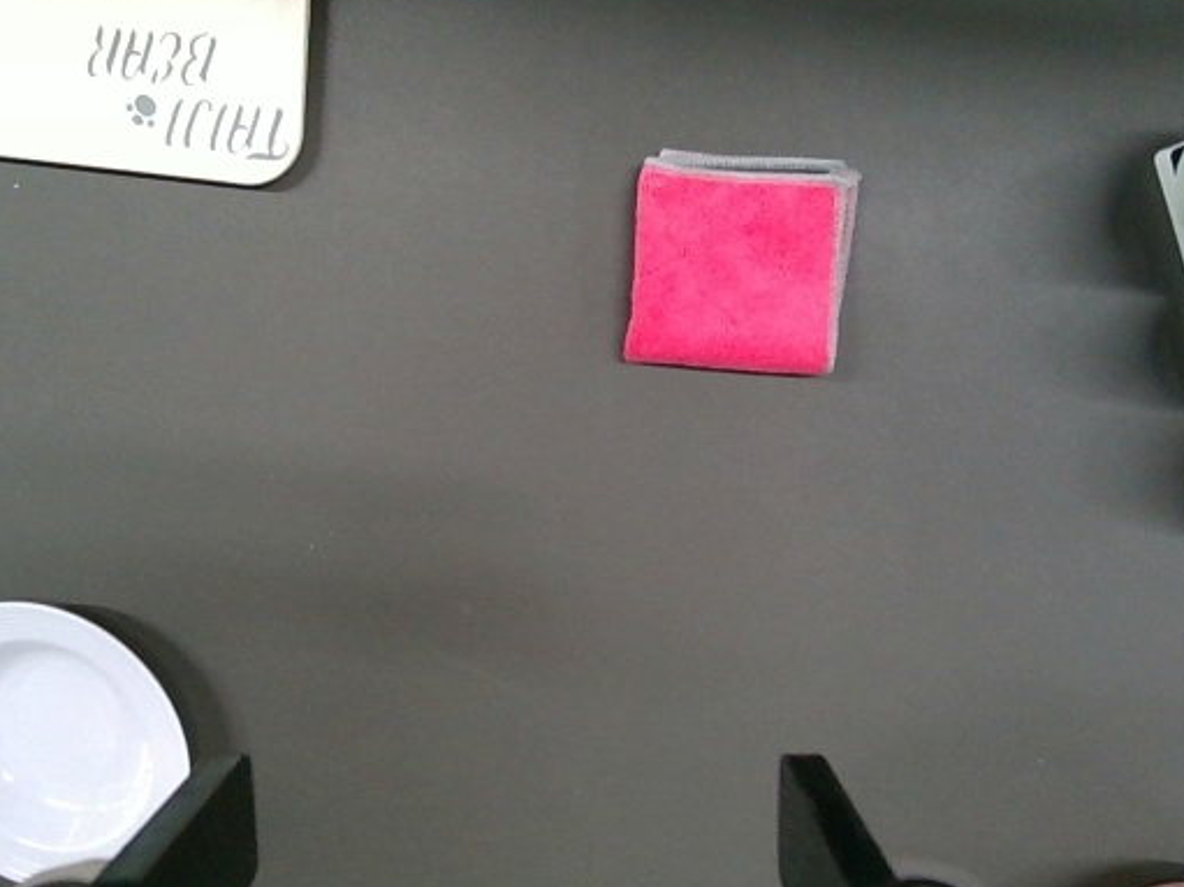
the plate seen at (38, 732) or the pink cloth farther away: the plate
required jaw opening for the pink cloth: 4.7 inches
